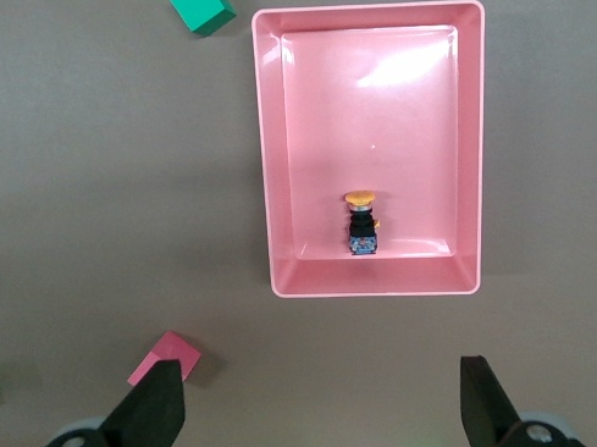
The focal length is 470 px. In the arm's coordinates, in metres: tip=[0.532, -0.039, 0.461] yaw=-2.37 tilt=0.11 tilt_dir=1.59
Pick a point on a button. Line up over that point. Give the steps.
Button: pixel (361, 221)
Going straight down, the gripper lands at: (368, 168)
Offset right in the image ≈ -0.007 m
Offset up in the image ≈ -0.064 m
Image right, in the arm's axes = (cos(yaw), sin(yaw)) = (cos(-2.37), sin(-2.37)) = (-0.717, -0.697)
Image up, in the arm's axes = (-sin(yaw), cos(yaw)) = (0.697, -0.717)
Move = offset right × image right + offset up × image up = -0.007 × (-0.717, -0.697) + (-0.064) × (0.697, -0.717) = (-0.040, 0.051) m
New position = tip + move = (0.532, -0.039) + (-0.040, 0.051) = (0.492, 0.012) m
Length of the move = √((-0.040)² + 0.051²) = 0.065 m
Already lined up (within 0.02 m)? 0.065 ≥ 0.02, so no
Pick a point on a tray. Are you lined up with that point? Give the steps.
Tray: pixel (369, 10)
Going straight down, the gripper lands at: (368, 168)
Offset right in the image ≈ 0.005 m
Offset up in the image ≈ 0.182 m
Image right, in the arm's axes = (cos(yaw), sin(yaw)) = (cos(-2.37), sin(-2.37)) = (-0.717, -0.697)
Image up, in the arm's axes = (-sin(yaw), cos(yaw)) = (0.697, -0.717)
Move = offset right × image right + offset up × image up = 0.005 × (-0.717, -0.697) + 0.182 × (0.697, -0.717) = (0.123, -0.134) m
New position = tip + move = (0.532, -0.039) + (0.123, -0.134) = (0.655, -0.173) m
Length of the move = √(0.123² + (-0.134)²) = 0.182 m
Lined up (within 0.02 m)? 0.182 ≥ 0.02, so no
